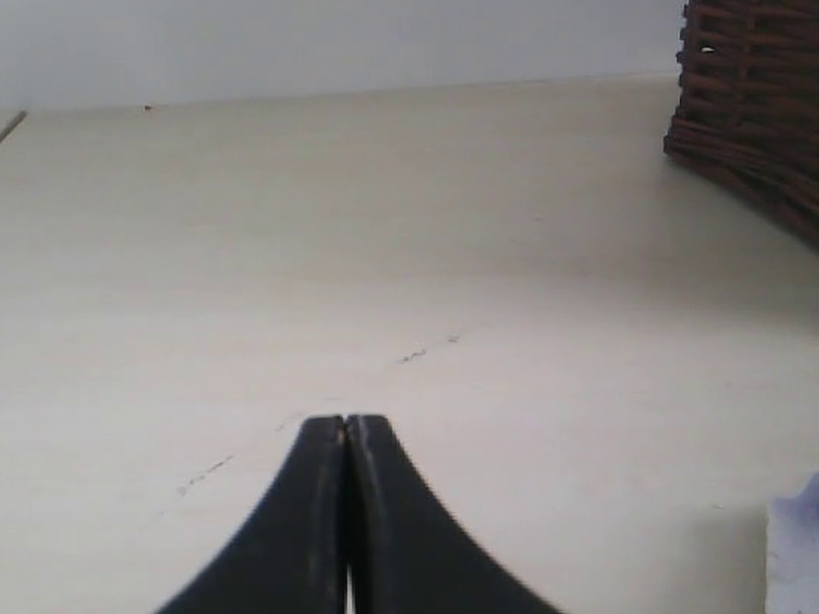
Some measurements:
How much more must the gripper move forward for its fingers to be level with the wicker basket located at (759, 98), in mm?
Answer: 332 mm more.
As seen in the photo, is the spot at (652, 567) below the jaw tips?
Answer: Yes.
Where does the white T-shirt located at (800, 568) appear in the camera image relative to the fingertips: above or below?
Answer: In the camera image, the white T-shirt located at (800, 568) is below the fingertips.
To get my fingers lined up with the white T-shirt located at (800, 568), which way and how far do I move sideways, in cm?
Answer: For the white T-shirt located at (800, 568): 16.2 cm right.
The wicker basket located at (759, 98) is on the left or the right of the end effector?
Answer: Pretty sure it's right.
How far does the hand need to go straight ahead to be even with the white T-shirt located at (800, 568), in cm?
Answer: 10.9 cm.
